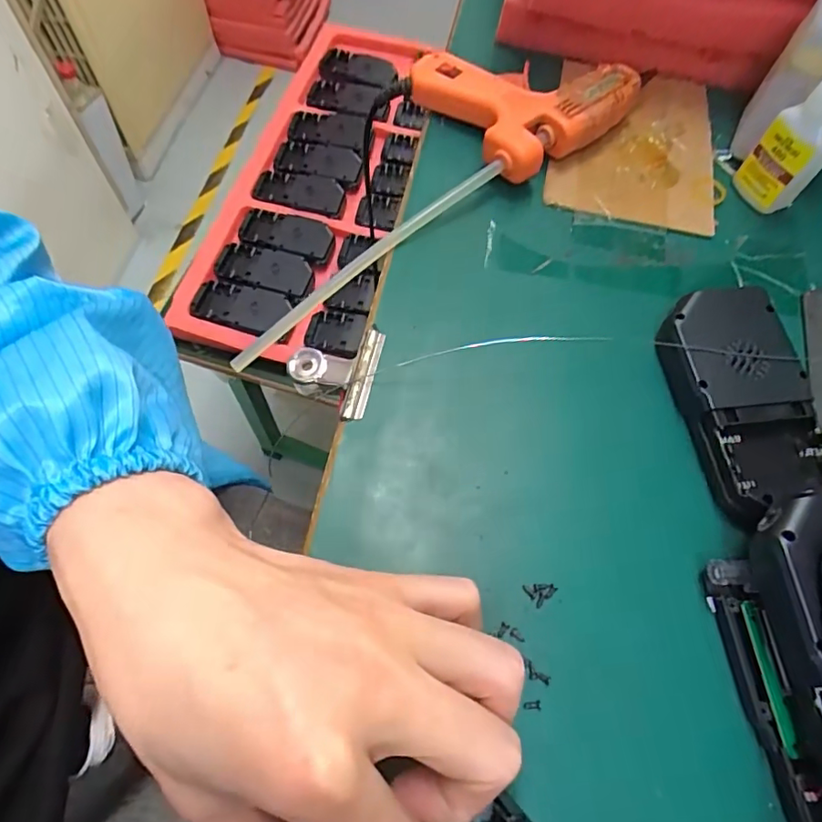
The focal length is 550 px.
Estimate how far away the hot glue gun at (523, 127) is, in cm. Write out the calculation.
Opposite edges: (408, 74), (639, 89)
Physical size ~ 14.5 cm
Apparent size = sqrt((639 - 408)**2 + (89 - 74)**2) = 231 px
Distance = focal length * physical size / apparent size = 550 * 14.5 / 231 = 34.5 cm
